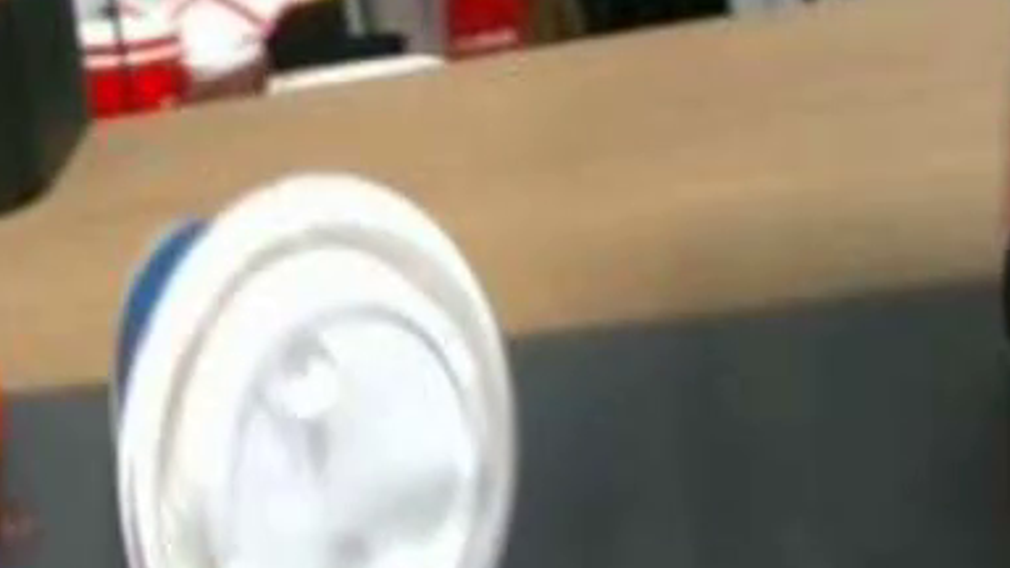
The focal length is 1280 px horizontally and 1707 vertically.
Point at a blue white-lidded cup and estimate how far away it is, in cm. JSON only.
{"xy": [311, 366], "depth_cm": 27.6}
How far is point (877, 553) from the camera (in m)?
0.294
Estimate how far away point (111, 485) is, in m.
0.395
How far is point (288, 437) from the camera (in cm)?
27.6
